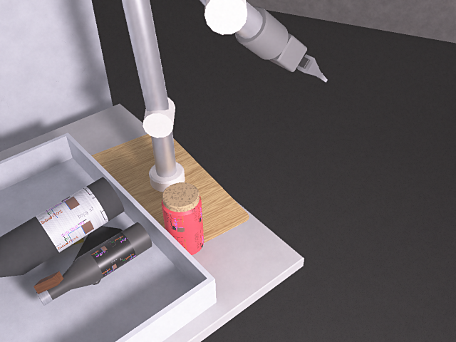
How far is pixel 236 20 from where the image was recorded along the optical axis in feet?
2.428

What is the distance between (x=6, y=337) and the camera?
34.25 inches

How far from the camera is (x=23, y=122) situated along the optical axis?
1379 millimetres

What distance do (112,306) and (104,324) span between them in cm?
4.0

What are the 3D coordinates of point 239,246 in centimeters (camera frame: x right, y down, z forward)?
(2.4, 16.4, 102.8)

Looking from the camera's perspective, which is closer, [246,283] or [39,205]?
[246,283]

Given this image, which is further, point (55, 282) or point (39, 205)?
point (39, 205)

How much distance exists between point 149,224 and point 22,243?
24.7 cm

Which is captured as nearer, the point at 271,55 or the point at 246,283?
the point at 271,55

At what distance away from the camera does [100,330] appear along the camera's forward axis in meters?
0.878

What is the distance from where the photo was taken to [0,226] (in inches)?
42.43

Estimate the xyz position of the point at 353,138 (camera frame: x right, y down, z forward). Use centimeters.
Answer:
(73.5, -19.0, 278.2)

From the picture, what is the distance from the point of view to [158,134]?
1.049 m

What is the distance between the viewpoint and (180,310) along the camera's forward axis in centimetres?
85.0

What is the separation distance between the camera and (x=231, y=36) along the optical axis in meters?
3.813

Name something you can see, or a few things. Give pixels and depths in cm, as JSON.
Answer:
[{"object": "jar", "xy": [184, 215], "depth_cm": 92.2}, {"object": "bottle", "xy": [101, 261], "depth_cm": 92.1}]

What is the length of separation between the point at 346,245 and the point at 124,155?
4.201 ft

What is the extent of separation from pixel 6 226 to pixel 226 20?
0.702m
